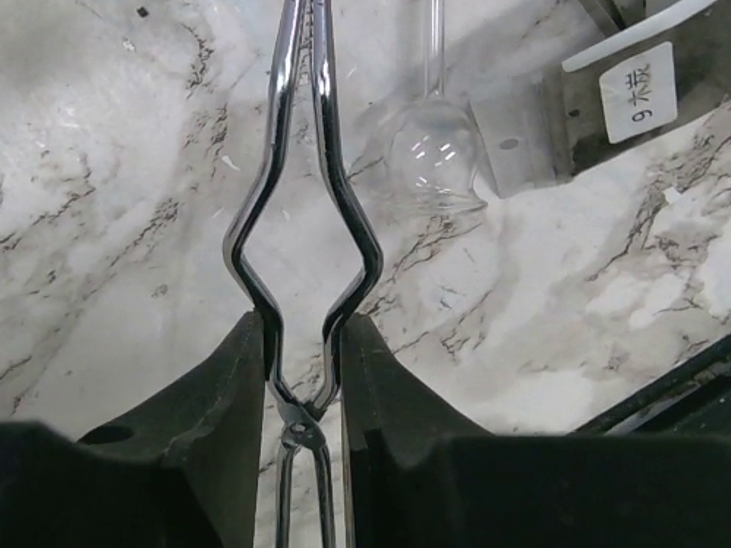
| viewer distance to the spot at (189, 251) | 19cm |
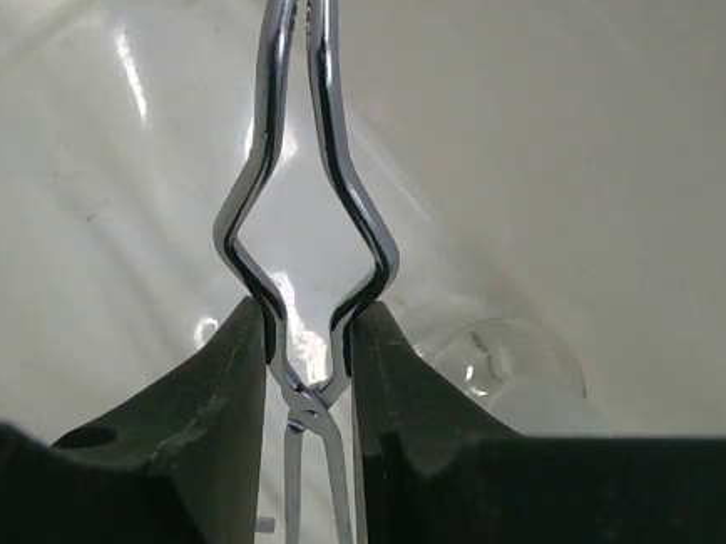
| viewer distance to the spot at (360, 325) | 12cm |
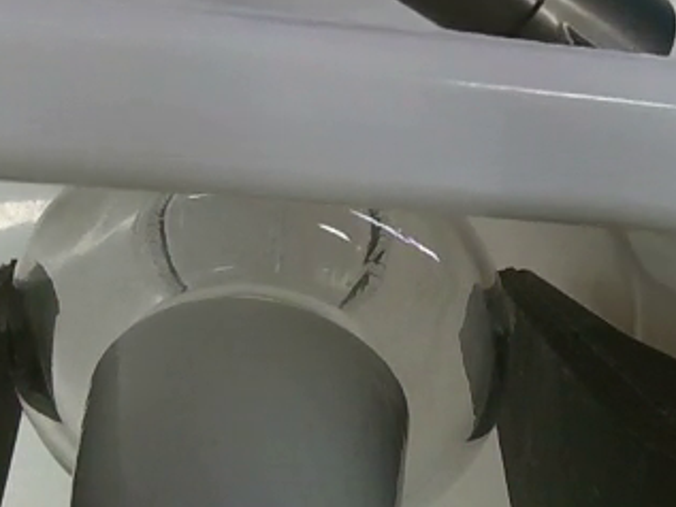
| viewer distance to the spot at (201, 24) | 8cm |
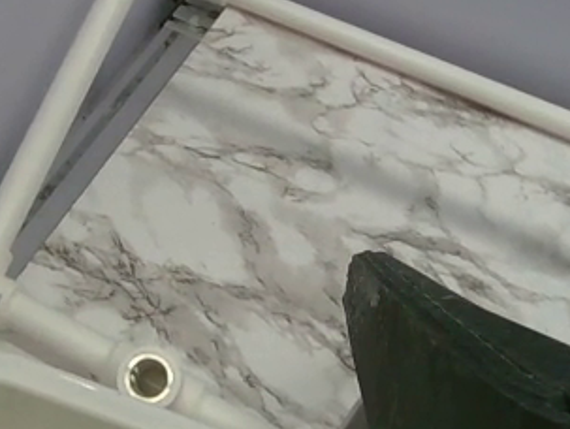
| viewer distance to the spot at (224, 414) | 45cm |
